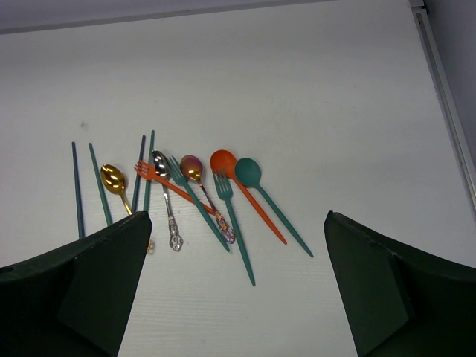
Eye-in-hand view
If the camera panned right, would the gold spoon at (113, 178)'s distance from the centre of the view grow?
Yes
Taking x to grow rightward, would the offset dx = x_centre - x_object for the gold spoon at (113, 178) be negative or positive?
Positive
